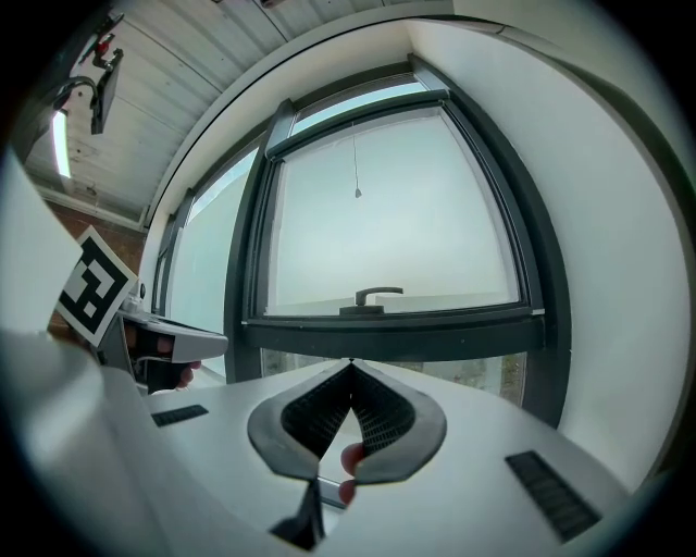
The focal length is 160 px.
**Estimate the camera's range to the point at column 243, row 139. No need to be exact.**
About 102 centimeters from the camera.

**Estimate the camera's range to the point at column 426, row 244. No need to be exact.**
About 40 centimeters from the camera.

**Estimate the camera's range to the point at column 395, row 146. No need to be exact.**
About 50 centimeters from the camera.

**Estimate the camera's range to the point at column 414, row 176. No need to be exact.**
About 45 centimeters from the camera.

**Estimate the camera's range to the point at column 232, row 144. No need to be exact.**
About 105 centimeters from the camera.

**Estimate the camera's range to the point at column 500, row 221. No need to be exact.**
About 31 centimeters from the camera.

